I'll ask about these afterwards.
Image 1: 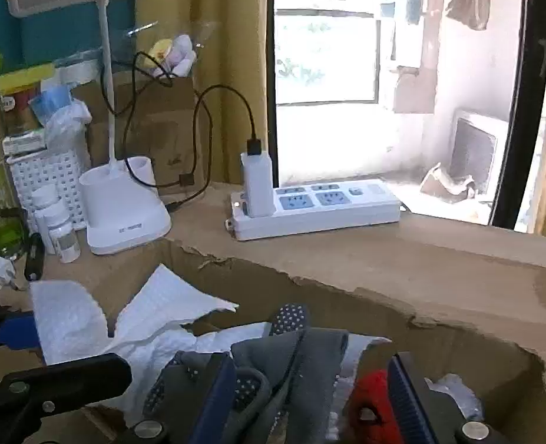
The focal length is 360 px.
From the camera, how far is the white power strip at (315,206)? roughly 38.8 cm
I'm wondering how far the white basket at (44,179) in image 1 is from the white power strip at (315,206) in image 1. roughly 33.1 cm
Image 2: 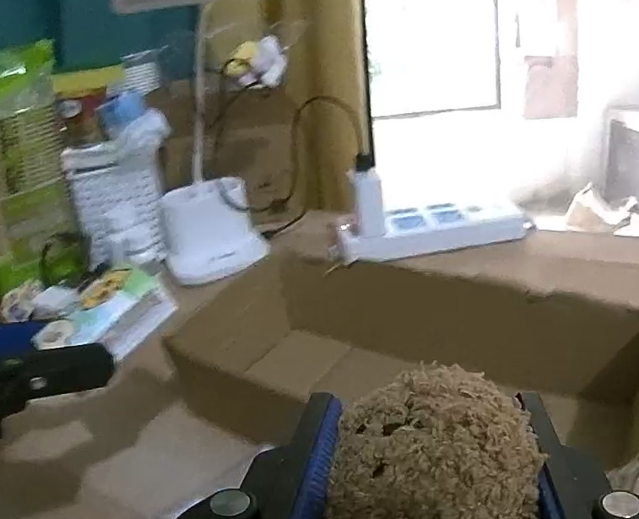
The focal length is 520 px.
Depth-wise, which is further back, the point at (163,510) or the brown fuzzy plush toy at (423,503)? the point at (163,510)
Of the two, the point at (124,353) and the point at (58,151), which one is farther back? the point at (58,151)
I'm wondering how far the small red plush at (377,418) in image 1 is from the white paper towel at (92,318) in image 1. roughly 14.4 cm
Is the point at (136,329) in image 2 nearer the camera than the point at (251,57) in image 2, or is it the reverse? the point at (136,329) in image 2
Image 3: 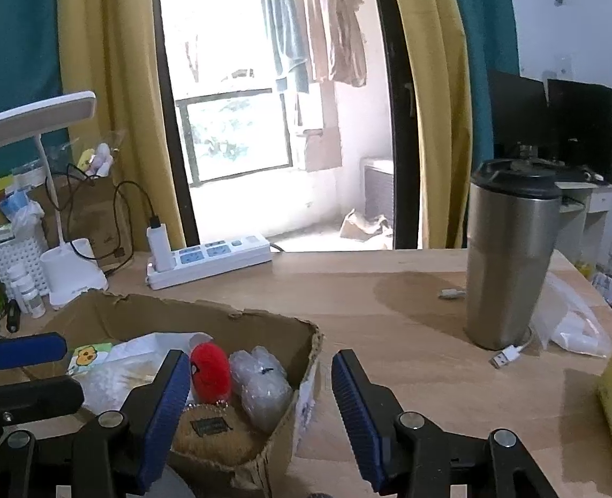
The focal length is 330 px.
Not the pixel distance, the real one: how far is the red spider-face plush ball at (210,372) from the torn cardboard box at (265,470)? roughly 8.6 cm
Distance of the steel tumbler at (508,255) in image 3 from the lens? roughly 23.8 cm
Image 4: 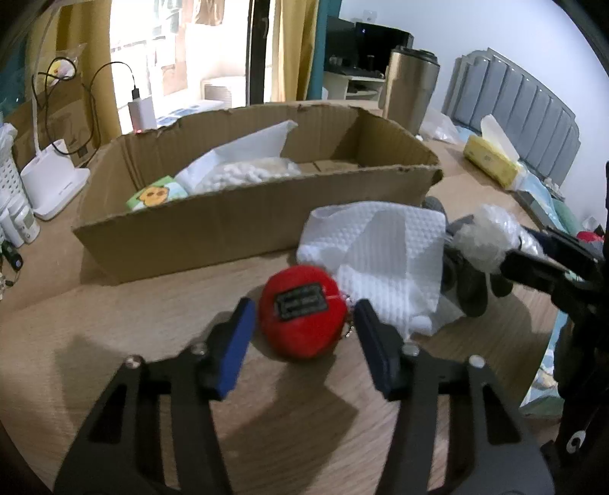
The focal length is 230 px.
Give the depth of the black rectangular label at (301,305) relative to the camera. roughly 11.2 cm
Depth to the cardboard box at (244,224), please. roughly 12.8 cm
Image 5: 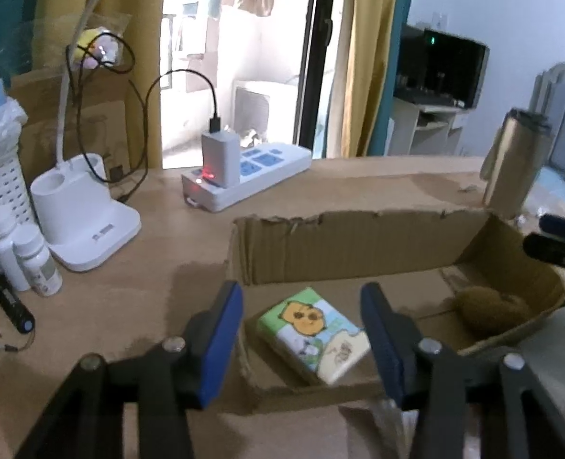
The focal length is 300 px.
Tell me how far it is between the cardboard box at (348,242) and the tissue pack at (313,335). roughly 8.8 cm
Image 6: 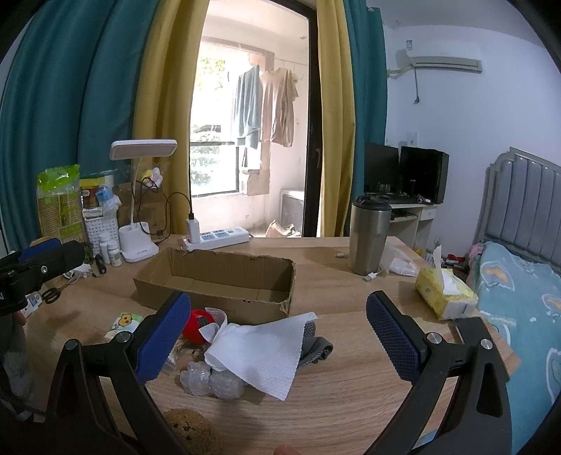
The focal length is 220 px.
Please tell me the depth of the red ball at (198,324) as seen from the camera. roughly 24.0 cm
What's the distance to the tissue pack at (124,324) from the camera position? roughly 24.2 cm
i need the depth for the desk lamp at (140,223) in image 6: roughly 49.7 cm
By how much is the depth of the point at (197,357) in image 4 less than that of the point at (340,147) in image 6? 95.8 cm
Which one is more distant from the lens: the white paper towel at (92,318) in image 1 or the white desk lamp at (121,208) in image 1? the white desk lamp
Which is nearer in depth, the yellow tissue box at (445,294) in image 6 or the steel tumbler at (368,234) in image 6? the yellow tissue box
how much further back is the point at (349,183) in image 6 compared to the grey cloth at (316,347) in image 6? roughly 89.0 cm
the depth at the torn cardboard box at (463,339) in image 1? roughly 15.8 cm
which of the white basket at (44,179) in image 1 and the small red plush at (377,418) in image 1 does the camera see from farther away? the white basket
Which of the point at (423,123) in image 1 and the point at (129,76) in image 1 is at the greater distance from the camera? the point at (423,123) in image 1
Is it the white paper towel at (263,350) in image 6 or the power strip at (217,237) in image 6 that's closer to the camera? the white paper towel
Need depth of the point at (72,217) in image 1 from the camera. roughly 40.6 cm
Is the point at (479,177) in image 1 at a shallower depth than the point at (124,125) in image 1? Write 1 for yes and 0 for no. 0
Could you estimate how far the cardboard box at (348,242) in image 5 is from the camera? roughly 23.2 cm
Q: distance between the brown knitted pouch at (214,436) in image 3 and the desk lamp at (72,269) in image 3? roughly 40.6 cm
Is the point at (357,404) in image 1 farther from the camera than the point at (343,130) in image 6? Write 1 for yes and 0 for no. 0
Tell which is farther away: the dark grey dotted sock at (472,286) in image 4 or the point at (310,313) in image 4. the dark grey dotted sock at (472,286) in image 4
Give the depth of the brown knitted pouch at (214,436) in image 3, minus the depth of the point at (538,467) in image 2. 9.3 cm
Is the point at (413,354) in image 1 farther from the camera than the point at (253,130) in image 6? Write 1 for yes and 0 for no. 0
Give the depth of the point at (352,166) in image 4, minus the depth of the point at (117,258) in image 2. -25.5 cm
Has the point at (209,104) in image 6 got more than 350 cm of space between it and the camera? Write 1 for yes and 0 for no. 0
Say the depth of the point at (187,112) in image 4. roughly 31.4 cm
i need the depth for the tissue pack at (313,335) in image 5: roughly 17.4 cm
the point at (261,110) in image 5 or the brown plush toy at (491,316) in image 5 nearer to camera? the brown plush toy at (491,316) in image 5
